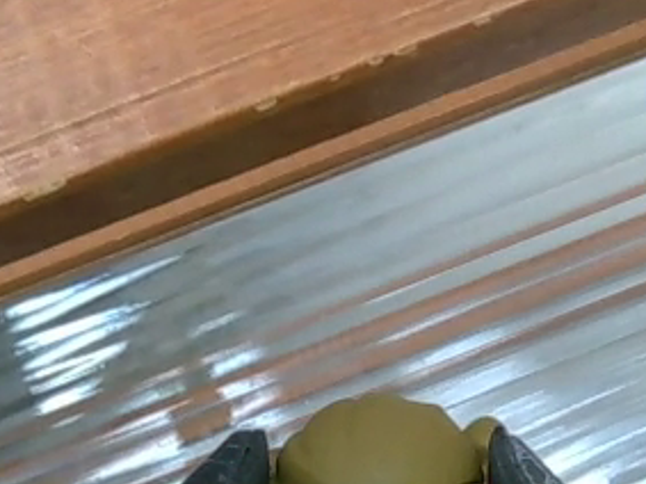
farther from lens, pixel (574,448) or pixel (140,183)	pixel (574,448)
front-most of pixel (521,460), pixel (135,460)	pixel (521,460)
distant one of pixel (480,284), pixel (126,245)	pixel (480,284)
pixel (281,466) z-depth (m)	0.14
true distance pixel (281,466) to pixel (574,448) (m)	0.20
pixel (140,183) ↔ pixel (126,245) distance (m)	0.16
real distance pixel (521,460) to pixel (480,284) (m)	0.22
